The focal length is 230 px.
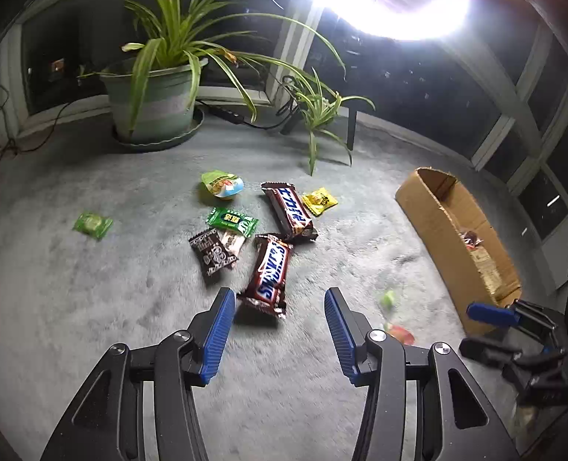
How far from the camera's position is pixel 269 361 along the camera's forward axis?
0.15 m

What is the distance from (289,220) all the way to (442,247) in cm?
21.3

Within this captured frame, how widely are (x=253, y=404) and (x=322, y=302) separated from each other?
0.11 m

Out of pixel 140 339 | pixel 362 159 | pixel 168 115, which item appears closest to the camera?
pixel 140 339

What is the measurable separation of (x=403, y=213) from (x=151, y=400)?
0.38m

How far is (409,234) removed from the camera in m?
0.29

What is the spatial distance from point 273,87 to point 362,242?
354 mm

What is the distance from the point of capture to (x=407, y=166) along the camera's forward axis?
1.420 feet

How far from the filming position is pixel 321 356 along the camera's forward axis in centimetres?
16.5

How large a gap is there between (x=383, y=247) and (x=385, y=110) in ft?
1.49

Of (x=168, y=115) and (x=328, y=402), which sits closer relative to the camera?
(x=328, y=402)

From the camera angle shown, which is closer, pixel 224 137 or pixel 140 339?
pixel 140 339

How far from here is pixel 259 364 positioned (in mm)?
151

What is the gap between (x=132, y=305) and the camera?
14.8 centimetres

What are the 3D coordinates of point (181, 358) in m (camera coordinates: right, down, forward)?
(-0.036, 0.046, 0.066)

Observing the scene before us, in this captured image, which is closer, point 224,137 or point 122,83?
point 122,83

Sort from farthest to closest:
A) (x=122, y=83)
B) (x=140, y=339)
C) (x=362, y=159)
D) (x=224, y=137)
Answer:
(x=362, y=159) > (x=224, y=137) > (x=122, y=83) > (x=140, y=339)

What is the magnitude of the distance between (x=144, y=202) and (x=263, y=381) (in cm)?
20.9

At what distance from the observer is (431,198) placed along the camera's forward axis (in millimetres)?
256

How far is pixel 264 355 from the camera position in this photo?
6.15 inches

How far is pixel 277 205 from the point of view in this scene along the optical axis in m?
0.23

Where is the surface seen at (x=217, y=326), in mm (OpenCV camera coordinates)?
(-28, 40, 85)

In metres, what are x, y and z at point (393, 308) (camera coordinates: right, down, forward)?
(0.116, 0.082, 0.211)
